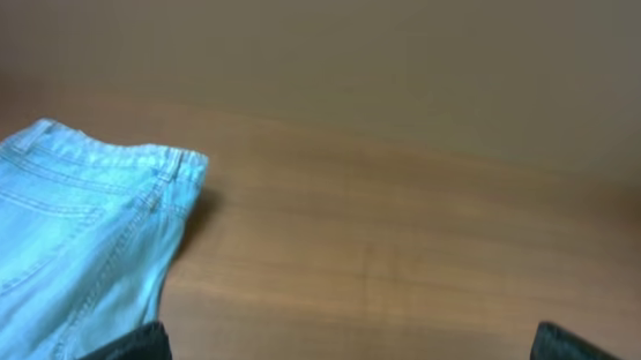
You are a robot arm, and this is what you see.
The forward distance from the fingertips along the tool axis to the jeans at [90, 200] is 250 millimeters.
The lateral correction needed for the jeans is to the left.
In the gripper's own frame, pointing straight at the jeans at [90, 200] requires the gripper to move down.
